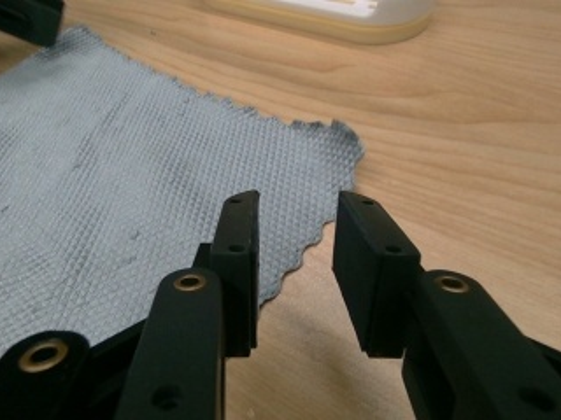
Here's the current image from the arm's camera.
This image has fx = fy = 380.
Estimate depth: the point at [355, 296]. Answer in a sentence. Answer: The distance between the lens and the point at [355, 296] is 88 mm.
From the camera's point of view, is the point at [440, 41] more than 100 mm away? Answer: Yes
How much more distant than the point at [397, 366] is the point at [211, 114]? Answer in a sentence. Answer: The distance from the camera to the point at [211, 114] exceeds that to the point at [397, 366] by 80 mm.
How far away from the viewer does the point at [319, 97] sit? Answer in a sentence. Answer: The point at [319, 97] appears at a camera distance of 197 mm.
I want the depth gap: how far behind the point at [83, 249] is the point at [297, 32]? Answer in a sentence. Answer: Subtracting the depth of the point at [83, 249] from that of the point at [297, 32] gives 90 mm.
